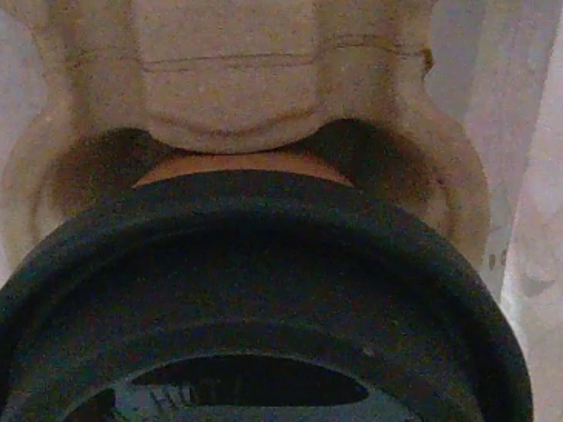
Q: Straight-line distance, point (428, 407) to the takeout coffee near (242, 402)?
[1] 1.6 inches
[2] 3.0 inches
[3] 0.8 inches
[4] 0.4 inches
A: 3
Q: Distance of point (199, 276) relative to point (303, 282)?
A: 0.5 inches
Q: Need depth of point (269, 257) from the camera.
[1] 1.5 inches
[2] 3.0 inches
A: 2
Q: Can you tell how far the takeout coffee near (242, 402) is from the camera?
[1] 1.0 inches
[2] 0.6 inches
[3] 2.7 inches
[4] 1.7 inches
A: 3
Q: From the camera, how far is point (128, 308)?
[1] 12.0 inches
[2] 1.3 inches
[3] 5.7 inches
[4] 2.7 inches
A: 4
